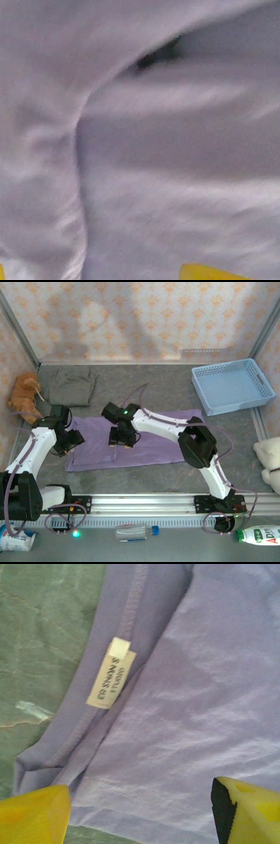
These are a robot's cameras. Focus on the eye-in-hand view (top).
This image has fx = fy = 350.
From the lens, the raised wrinkle located at <70, 205> is about fourteen centimetres away.
Going straight from the raised wrinkle located at <70, 205> to point <37, 174> covers two centimetres.
From where the picture was taken, point <257, 75> is about eleven centimetres away.
The vector from point <175, 154> to point <87, 246> has a length of six centimetres.
The depth of point <175, 154> is thirteen centimetres.
Measured from the camera, point <87, 246> is fifteen centimetres away.
Point <246, 206> sits thirteen centimetres from the camera.
